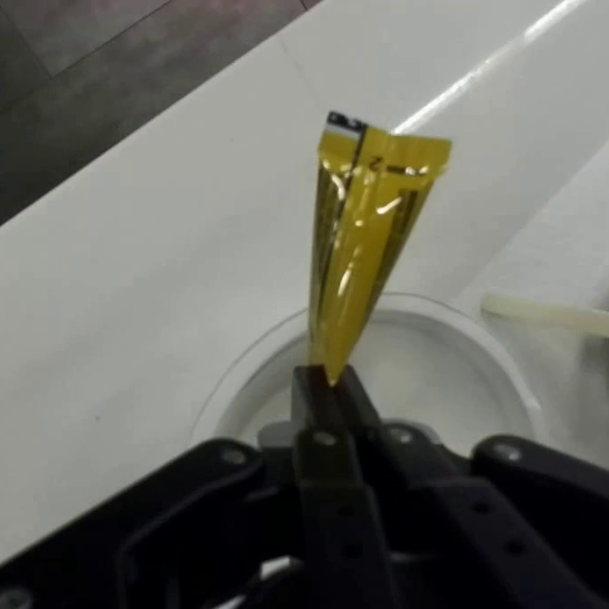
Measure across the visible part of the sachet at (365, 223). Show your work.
Actual size ~ 5.7 cm
Edges: (327, 378), (388, 133)
Size in the image = sqrt((388 - 327)**2 + (378 - 133)**2) = 252 px
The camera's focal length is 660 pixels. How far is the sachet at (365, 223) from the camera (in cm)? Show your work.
Depth = focal length * actual size / size in the image = 660 * 5.7 / 252 = 14.9 cm
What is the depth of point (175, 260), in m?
0.268
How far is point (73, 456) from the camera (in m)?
0.263
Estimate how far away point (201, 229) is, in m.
0.270
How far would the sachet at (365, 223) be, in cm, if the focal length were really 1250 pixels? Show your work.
Depth = focal length * actual size / size in the image = 1250 * 5.7 / 252 = 28.3 cm
